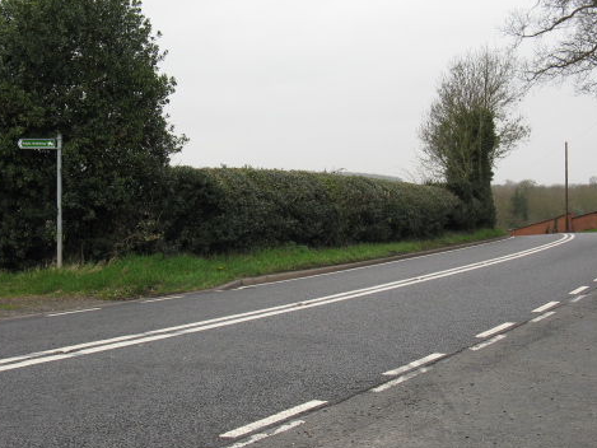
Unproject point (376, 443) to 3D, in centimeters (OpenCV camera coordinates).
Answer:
(51, 146, 447)

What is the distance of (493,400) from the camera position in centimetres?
552

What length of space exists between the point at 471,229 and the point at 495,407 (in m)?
30.8

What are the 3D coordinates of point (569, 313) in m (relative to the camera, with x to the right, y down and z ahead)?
(3.93, 1.30, 9.91)

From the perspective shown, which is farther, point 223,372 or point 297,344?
point 297,344

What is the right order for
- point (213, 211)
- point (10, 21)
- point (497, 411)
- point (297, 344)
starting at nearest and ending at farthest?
point (497, 411)
point (297, 344)
point (10, 21)
point (213, 211)

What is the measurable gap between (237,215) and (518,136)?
26.8 metres

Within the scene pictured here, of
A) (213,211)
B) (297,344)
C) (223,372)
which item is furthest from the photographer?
(213,211)

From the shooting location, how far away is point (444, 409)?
17.2ft

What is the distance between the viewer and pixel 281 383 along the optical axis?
587cm

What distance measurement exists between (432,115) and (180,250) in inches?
1061

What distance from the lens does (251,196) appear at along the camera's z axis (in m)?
17.3

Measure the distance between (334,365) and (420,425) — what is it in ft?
5.82

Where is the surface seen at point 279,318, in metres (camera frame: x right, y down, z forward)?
(-0.27, 1.33, 9.34)

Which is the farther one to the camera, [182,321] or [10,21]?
[10,21]

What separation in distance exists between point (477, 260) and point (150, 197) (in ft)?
32.5

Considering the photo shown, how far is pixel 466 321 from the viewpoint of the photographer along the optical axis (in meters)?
9.16

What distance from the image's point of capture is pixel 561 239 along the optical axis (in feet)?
103

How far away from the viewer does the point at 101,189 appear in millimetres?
14179

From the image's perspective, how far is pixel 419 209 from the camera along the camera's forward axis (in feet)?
89.4

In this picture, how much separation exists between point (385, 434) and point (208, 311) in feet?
19.4

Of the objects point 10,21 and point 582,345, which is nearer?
point 582,345

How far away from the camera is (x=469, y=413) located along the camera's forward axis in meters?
5.17
